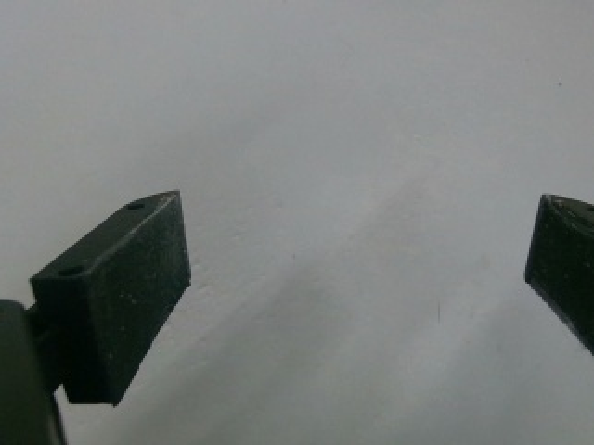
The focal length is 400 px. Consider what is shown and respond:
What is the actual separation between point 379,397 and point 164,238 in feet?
0.283

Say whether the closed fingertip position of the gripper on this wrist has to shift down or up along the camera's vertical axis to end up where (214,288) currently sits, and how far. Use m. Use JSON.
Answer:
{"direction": "down", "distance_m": 0.028}

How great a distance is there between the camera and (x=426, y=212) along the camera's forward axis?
157 mm

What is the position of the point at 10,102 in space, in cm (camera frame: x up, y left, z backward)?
(5.0, 11.8, -17.7)

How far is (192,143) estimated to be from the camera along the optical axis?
0.170m

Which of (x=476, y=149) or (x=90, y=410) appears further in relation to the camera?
(x=476, y=149)

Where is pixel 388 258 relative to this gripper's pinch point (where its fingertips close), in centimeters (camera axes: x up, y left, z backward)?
(-1.8, -2.0, -4.2)

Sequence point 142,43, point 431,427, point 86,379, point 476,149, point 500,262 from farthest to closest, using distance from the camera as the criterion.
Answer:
point 142,43 > point 476,149 > point 500,262 > point 431,427 > point 86,379

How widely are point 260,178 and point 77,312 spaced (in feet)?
0.336

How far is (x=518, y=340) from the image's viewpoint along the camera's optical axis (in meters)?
0.137

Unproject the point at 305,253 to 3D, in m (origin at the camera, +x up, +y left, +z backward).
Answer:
(-0.011, -0.003, -0.150)

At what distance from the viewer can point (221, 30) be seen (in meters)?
0.196

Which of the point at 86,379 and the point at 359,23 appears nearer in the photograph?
the point at 86,379

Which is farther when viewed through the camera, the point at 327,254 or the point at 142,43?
the point at 142,43

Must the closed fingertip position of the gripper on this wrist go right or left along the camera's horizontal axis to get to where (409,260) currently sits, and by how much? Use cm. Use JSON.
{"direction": "right", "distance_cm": 2.8}

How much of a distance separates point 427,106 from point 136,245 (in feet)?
0.478

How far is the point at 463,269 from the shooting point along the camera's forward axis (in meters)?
0.148

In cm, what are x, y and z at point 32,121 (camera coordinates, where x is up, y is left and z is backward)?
(4.1, 10.7, -17.3)

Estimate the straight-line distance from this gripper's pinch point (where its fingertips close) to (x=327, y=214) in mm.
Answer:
50

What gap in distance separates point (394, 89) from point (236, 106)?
0.072 metres

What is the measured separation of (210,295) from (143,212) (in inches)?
2.39

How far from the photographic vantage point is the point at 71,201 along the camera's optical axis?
6.24 inches

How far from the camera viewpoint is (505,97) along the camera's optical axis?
0.182 metres

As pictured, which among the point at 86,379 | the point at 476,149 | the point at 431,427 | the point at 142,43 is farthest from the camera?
the point at 142,43

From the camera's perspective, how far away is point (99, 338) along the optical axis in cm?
7.0

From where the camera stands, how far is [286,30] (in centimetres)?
19.7
